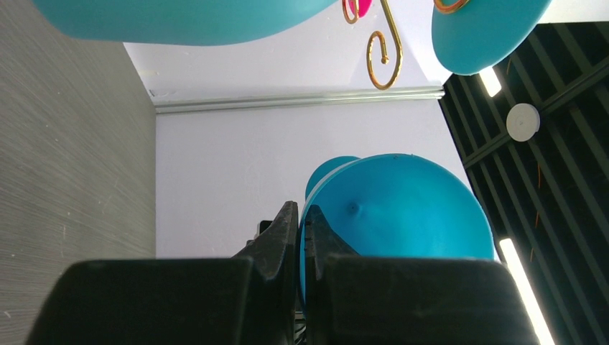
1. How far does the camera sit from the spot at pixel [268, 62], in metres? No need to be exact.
0.81 metres
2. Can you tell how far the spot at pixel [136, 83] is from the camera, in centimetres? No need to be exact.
72 centimetres
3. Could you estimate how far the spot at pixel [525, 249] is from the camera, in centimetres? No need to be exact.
199 centimetres
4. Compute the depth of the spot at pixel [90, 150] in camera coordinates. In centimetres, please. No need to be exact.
46 centimetres
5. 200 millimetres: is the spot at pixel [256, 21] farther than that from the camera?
no
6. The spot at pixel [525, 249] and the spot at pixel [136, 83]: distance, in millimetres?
2335 millimetres
